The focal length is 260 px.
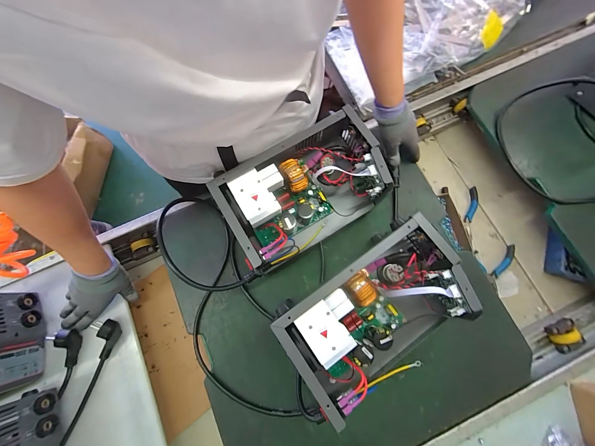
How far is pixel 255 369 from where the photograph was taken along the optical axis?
0.50 m

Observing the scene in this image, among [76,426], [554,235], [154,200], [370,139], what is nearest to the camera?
[370,139]

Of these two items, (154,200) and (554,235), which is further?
(154,200)

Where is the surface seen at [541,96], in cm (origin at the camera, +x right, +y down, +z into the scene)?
(56.8, -29.4, 60.2)

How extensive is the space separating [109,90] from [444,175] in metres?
0.70

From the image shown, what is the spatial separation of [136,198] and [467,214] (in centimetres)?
149.0

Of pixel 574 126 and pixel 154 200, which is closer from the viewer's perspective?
pixel 574 126

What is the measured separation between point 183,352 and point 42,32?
594 millimetres

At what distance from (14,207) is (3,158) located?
144 millimetres

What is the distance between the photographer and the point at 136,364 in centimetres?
51.4

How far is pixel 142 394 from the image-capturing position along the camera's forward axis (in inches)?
19.58

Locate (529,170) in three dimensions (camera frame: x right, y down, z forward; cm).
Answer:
(51.8, -11.7, 57.8)

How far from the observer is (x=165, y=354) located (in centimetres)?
57.5

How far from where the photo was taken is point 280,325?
35.6 centimetres

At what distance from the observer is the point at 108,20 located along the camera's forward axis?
16.1cm

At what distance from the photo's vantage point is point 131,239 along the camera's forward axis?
0.59 metres

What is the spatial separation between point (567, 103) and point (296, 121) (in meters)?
0.67

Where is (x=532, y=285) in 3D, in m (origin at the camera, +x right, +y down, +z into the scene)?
(0.545, 0.145, 0.601)

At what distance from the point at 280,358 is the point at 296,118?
1.418 feet

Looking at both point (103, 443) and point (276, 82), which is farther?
point (103, 443)

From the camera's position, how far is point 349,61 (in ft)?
2.07

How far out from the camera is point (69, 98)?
0.18 meters

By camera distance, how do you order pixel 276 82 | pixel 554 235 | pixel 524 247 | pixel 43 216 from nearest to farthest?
pixel 276 82, pixel 43 216, pixel 554 235, pixel 524 247
